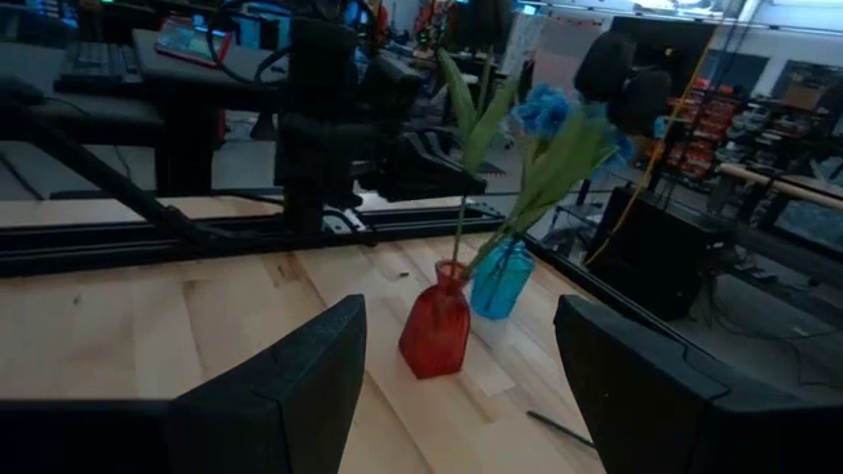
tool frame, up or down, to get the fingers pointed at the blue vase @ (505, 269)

down

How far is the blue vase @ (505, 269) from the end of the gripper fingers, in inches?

16.1

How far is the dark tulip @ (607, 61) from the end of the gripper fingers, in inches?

11.6

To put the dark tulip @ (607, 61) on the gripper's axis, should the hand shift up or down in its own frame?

up

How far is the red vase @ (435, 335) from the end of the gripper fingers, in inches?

11.8

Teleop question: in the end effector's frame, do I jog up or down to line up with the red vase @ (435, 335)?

down

